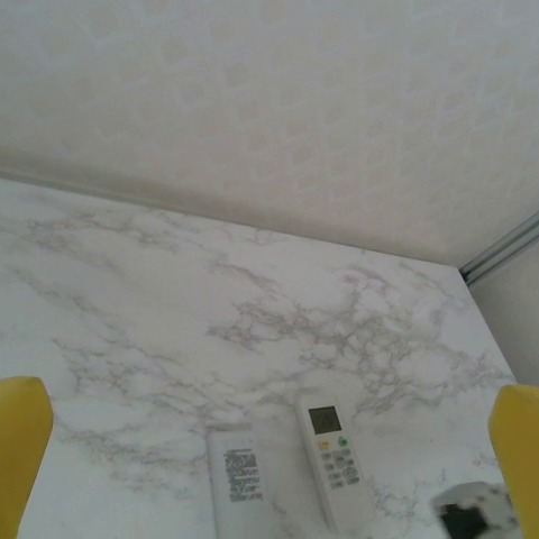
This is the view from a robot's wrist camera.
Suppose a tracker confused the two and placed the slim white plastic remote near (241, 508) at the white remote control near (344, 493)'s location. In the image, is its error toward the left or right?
right
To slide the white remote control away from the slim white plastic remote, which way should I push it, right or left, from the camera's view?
right
